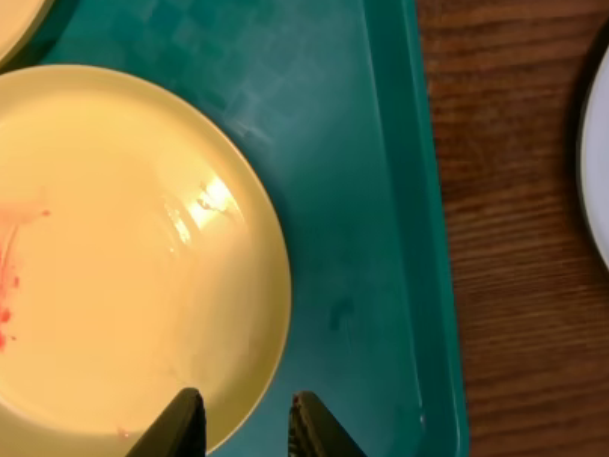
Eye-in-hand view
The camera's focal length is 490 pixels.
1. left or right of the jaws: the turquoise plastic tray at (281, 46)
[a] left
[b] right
b
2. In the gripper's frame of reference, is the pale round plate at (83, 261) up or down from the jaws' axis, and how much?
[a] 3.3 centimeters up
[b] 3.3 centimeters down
b
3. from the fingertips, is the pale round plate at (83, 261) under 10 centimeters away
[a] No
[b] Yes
a
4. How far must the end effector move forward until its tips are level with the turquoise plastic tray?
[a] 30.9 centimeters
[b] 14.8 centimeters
b
